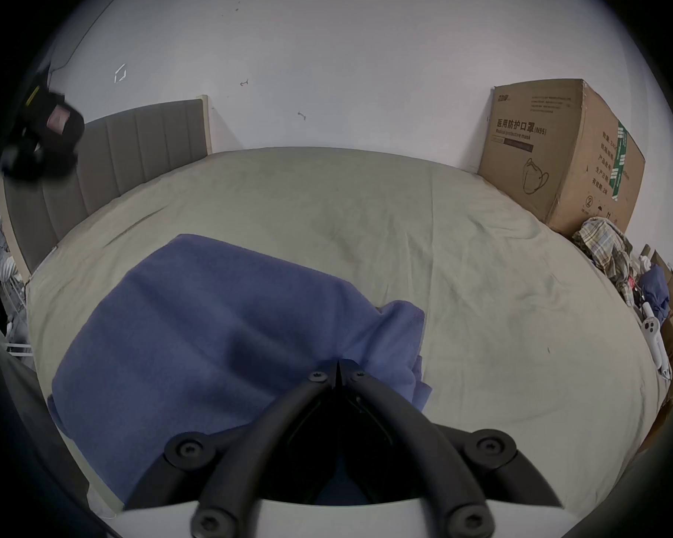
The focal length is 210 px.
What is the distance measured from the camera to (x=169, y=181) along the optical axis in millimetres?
511

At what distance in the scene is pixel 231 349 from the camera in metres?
0.118

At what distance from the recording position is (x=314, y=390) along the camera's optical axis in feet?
0.244

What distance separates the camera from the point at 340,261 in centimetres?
20.3

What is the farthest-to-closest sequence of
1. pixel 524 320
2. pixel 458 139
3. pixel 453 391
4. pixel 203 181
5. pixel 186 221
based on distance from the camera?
pixel 458 139 > pixel 203 181 > pixel 186 221 > pixel 524 320 > pixel 453 391

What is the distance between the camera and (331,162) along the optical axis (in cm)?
58.0

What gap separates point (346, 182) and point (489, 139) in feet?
2.909

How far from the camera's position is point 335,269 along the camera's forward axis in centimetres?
19.3

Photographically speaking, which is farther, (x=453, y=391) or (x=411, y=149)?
(x=411, y=149)

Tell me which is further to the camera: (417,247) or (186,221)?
(186,221)

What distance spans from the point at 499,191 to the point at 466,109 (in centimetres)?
46.4

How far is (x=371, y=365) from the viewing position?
0.355 feet

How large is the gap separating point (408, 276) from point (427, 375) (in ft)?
0.311

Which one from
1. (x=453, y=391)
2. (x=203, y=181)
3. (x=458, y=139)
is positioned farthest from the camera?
(x=458, y=139)

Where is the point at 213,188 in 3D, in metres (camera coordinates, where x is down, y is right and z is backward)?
(-0.176, -0.270, -0.391)

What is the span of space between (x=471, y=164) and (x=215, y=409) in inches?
48.95

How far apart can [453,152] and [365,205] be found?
89.5 centimetres

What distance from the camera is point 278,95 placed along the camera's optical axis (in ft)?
2.647

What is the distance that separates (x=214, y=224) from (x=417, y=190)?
390 millimetres

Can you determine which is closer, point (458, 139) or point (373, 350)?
point (373, 350)

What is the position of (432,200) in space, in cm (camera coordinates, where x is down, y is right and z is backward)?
(-13.5, 18.7, -37.0)

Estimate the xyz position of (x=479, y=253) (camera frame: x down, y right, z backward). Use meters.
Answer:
(-0.021, 0.184, -0.231)

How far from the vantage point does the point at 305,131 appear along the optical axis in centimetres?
91.5
